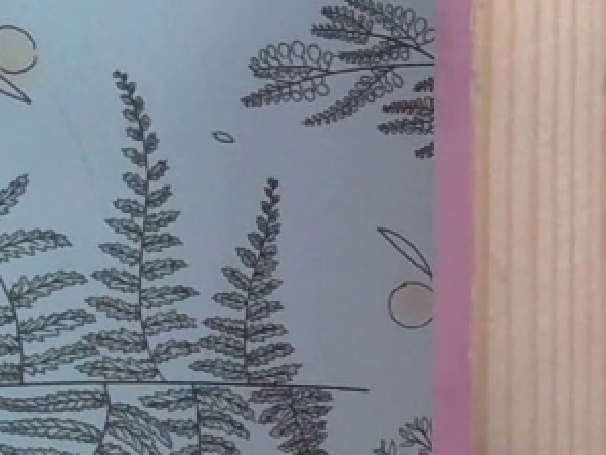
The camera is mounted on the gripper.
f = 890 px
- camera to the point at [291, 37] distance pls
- 15.2 centimetres
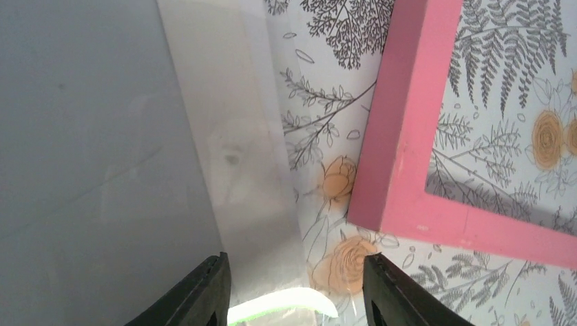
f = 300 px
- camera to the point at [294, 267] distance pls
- 11.6 centimetres
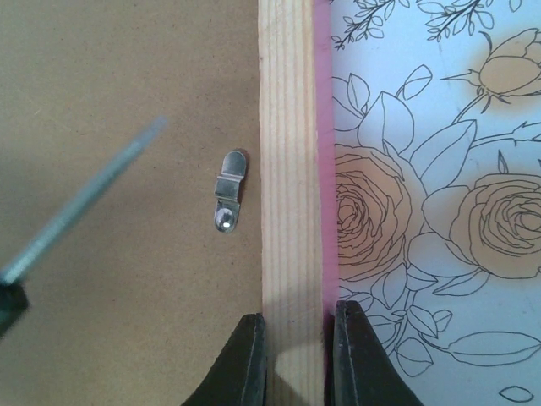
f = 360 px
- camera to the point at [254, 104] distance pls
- 10.6 centimetres
